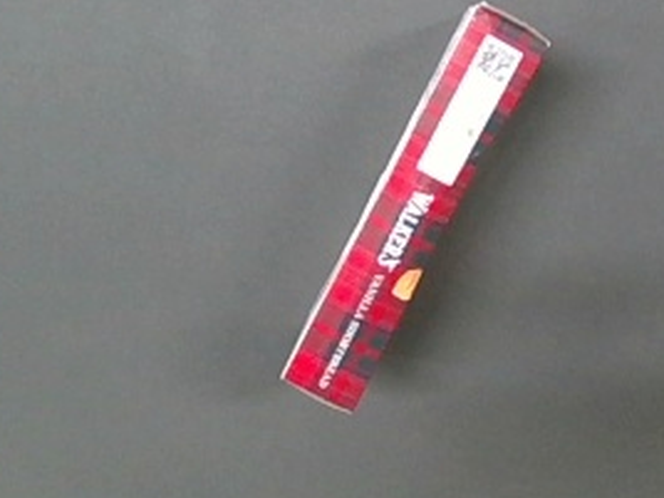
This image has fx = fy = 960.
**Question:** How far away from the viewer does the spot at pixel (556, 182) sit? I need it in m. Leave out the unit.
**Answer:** 0.540

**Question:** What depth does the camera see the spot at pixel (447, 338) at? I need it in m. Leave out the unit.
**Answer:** 0.564

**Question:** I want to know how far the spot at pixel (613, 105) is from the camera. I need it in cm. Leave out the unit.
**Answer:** 52.8

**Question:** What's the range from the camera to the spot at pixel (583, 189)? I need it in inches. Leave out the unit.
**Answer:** 21.2

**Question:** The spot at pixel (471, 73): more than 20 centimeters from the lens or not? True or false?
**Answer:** true

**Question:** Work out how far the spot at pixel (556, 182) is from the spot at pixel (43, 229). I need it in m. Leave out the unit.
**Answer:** 0.296

